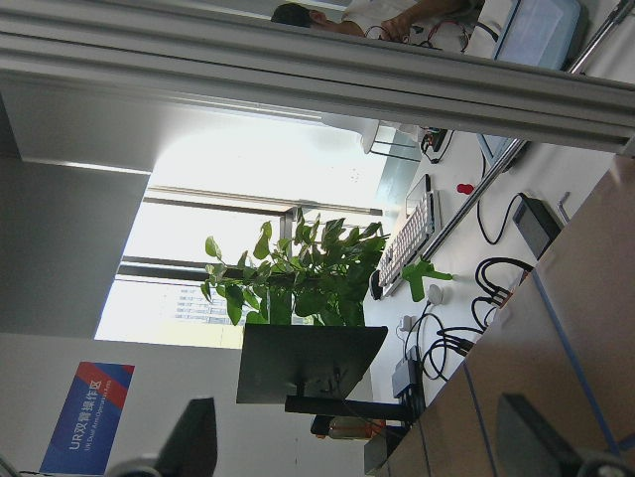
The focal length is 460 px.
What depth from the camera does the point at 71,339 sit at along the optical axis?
2.644m

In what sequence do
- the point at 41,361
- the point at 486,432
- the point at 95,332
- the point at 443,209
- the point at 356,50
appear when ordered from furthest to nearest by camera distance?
the point at 95,332, the point at 41,361, the point at 443,209, the point at 486,432, the point at 356,50

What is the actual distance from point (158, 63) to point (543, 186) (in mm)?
617

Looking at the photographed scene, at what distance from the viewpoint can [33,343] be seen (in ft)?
8.474

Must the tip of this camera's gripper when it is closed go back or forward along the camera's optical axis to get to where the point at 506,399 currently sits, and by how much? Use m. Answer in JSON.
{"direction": "back", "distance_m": 0.022}

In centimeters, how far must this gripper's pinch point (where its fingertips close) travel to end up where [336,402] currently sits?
107.1

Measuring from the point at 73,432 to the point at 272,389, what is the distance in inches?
64.24

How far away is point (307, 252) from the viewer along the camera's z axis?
3.243m

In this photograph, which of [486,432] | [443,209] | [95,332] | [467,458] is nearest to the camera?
[486,432]

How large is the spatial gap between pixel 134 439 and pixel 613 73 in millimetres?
2490

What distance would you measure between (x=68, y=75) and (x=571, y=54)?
66.0 centimetres

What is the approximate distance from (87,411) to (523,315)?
241.3 cm

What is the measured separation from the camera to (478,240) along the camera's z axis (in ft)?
3.089

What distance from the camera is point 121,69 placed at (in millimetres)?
381

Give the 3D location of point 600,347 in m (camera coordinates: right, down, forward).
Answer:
(0.300, 0.116, 0.490)

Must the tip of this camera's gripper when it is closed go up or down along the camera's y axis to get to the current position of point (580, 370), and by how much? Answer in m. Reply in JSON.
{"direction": "down", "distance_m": 0.090}

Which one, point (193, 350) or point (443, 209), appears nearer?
point (443, 209)

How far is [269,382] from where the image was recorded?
3.891ft

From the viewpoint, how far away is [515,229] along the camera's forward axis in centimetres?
81.3

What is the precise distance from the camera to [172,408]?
246.9cm

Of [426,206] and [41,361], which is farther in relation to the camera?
[41,361]

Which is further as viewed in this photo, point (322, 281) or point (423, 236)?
point (322, 281)

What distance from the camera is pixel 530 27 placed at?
76.9cm

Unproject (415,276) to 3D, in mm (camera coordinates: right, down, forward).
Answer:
(212, 84, 1022)

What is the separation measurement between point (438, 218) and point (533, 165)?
1.221ft

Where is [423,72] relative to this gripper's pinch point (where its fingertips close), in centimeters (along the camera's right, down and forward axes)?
(7.5, -19.7, 22.5)

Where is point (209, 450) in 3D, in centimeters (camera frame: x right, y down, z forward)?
(-3.3, 6.4, 13.8)
